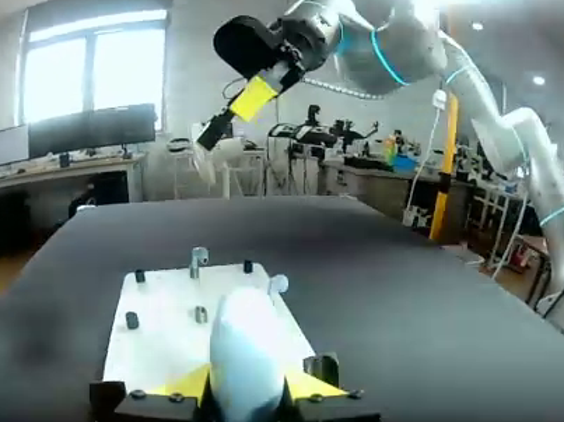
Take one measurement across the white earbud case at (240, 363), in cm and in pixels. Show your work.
Physical span ≈ 2.4 cm
Edge pixels: (210, 363), (284, 363)
Apparent span = 284 - 210 = 74 px
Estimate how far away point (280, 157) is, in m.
2.50
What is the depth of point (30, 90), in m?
1.96
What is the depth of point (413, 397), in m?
0.17
